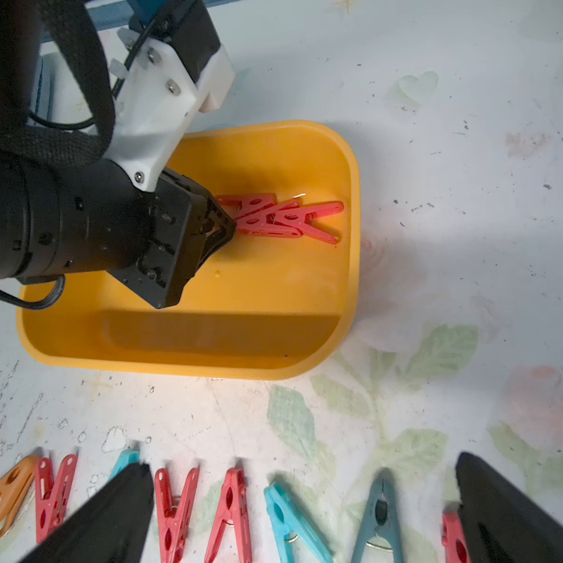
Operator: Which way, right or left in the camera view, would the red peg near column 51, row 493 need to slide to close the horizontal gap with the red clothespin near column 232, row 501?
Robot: right
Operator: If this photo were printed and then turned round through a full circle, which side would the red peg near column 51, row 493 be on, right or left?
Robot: left
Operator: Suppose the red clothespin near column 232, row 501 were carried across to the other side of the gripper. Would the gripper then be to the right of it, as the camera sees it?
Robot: no
